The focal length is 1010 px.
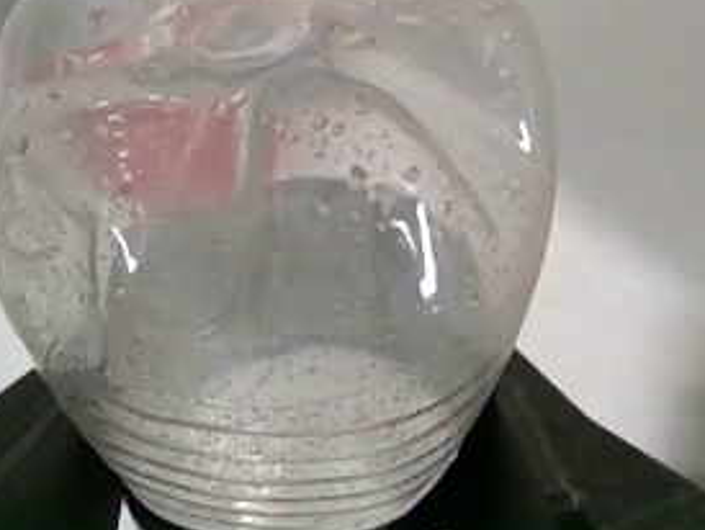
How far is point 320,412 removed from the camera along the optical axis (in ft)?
0.362

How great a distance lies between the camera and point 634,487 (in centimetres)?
8.9

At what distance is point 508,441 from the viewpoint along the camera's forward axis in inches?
4.30

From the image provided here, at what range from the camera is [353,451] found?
111 millimetres

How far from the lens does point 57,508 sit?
0.360 ft
